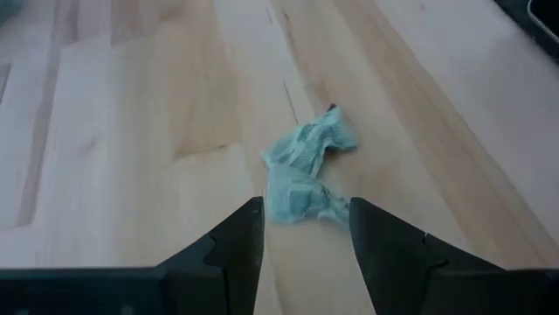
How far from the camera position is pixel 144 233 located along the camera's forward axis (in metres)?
0.152

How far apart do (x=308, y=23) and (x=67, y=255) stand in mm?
211

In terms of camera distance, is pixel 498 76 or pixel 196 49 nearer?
pixel 498 76

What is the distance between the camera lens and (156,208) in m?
0.158

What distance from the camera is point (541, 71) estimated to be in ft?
0.531

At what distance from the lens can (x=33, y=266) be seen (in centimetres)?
15.2

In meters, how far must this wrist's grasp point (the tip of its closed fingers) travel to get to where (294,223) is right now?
0.036

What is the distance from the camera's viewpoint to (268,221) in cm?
14.6

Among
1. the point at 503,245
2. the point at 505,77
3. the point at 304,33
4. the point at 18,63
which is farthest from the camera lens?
the point at 18,63

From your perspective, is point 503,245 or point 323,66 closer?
point 503,245

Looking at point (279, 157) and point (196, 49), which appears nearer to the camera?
point (279, 157)

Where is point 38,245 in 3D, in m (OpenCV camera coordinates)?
(-0.137, 0.048, 0.157)

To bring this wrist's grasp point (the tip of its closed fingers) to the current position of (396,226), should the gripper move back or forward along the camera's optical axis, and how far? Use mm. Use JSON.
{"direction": "back", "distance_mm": 30}

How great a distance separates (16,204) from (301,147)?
17.8 centimetres

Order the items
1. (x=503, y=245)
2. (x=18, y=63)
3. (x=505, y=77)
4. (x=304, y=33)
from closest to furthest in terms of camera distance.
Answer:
(x=503, y=245) → (x=505, y=77) → (x=304, y=33) → (x=18, y=63)

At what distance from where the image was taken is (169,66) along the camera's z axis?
8.13 inches

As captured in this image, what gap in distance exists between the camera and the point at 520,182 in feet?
0.449

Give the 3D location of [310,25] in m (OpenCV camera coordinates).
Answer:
(0.021, -0.097, 0.204)

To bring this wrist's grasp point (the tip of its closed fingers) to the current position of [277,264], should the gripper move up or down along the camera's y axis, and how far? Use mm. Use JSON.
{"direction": "down", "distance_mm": 31}

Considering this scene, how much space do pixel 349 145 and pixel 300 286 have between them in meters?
0.076

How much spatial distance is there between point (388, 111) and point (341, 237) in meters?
0.078

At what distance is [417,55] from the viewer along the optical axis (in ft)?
0.588

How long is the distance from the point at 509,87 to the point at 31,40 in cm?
36.3

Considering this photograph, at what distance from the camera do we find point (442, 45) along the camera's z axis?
180 mm

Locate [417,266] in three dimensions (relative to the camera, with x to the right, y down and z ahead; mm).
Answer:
(30, 23, 62)

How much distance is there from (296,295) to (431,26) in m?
0.188

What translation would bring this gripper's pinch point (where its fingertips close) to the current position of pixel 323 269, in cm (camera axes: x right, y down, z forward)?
(0.9, 3.2, 2.3)
